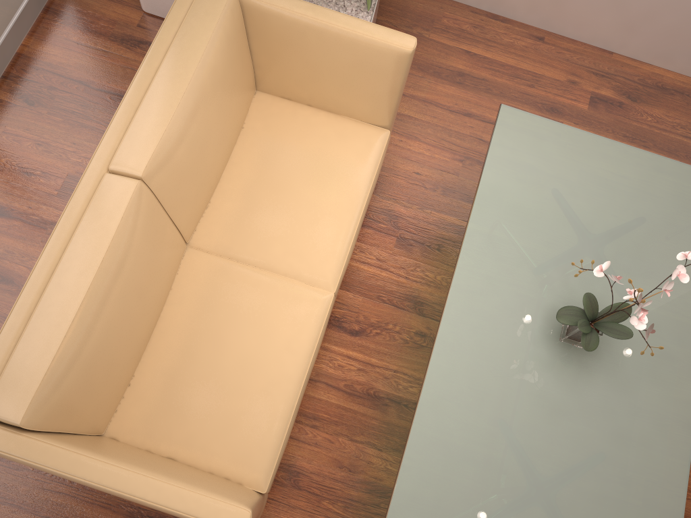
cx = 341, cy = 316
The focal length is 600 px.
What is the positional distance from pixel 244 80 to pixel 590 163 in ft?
4.53

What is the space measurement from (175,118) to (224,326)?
72 centimetres

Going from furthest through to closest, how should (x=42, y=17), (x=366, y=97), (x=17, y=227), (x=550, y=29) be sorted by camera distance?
1. (x=550, y=29)
2. (x=42, y=17)
3. (x=17, y=227)
4. (x=366, y=97)

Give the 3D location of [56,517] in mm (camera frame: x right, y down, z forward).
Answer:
(-1097, 774, 2294)

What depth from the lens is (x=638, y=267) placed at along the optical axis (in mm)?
2198

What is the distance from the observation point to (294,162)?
2.36m

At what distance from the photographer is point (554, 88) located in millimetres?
3107

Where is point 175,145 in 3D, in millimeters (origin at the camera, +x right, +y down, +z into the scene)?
(-538, -557, 1933)

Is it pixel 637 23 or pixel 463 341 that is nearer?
pixel 463 341

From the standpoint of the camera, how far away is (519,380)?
2031 mm

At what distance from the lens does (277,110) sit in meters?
2.45

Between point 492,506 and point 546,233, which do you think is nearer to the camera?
point 492,506

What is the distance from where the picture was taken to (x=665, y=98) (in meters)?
3.15

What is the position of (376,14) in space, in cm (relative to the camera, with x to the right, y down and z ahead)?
(18, -150, 296)

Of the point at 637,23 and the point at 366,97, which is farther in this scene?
the point at 637,23

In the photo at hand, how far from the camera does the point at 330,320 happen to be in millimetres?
2625

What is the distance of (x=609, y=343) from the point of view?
2.10 metres

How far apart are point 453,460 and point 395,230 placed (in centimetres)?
122

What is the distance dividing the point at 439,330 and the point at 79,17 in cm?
245

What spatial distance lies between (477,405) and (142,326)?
1.16 m

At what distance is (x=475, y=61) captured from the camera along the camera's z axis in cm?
311

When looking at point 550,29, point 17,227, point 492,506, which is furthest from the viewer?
point 550,29

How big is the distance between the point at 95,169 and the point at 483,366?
1416 millimetres
